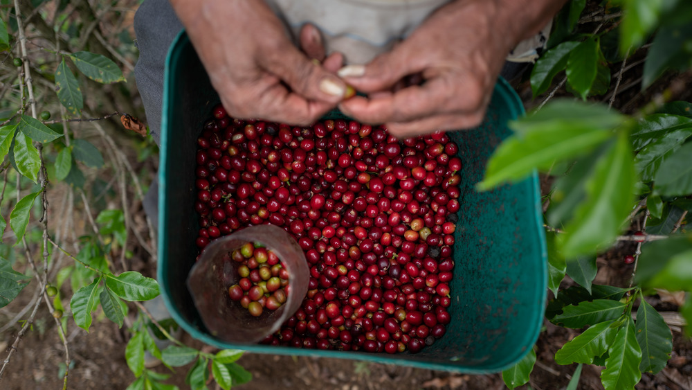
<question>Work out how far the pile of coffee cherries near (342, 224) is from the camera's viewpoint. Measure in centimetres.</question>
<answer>49.4</answer>
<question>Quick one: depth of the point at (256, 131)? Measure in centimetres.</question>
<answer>46.3</answer>
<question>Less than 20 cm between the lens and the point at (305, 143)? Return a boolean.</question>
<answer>false</answer>
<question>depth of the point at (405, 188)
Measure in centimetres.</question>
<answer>47.2</answer>
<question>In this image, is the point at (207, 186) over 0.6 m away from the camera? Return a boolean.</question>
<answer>false</answer>
